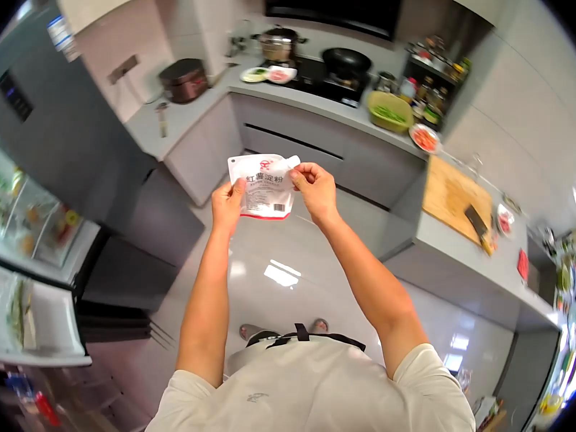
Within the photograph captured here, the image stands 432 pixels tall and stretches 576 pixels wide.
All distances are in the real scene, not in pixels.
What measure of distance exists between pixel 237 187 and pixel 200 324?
0.29m

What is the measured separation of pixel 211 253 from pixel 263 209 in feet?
0.58

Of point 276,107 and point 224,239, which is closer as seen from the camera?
point 224,239

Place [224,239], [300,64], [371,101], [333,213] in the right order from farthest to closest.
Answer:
[300,64], [371,101], [224,239], [333,213]

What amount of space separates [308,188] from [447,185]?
82.6 centimetres

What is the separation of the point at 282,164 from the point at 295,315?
1.34 meters

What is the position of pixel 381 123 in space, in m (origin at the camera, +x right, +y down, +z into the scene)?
(0.484, -0.477, 0.995)

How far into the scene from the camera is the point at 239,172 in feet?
1.48

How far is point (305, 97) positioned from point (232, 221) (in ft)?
3.26

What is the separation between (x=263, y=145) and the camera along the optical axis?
5.762ft

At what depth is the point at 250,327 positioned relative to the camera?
1310 millimetres

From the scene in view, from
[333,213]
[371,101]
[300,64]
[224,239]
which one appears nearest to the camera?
[333,213]

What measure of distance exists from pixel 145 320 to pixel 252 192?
1.49 metres

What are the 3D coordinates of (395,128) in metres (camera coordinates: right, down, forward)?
(0.550, -0.448, 0.968)

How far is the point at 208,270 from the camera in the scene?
409 millimetres

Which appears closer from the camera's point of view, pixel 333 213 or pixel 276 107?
pixel 333 213

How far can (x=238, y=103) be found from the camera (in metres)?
1.37

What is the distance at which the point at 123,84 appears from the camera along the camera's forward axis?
3.073 ft

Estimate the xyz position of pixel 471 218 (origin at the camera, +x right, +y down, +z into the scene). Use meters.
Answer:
(0.906, 0.007, 0.811)

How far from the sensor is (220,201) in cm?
45.5

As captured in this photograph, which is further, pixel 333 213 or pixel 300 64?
pixel 300 64

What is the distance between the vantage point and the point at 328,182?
1.428ft

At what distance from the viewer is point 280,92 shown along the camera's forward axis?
1175 mm
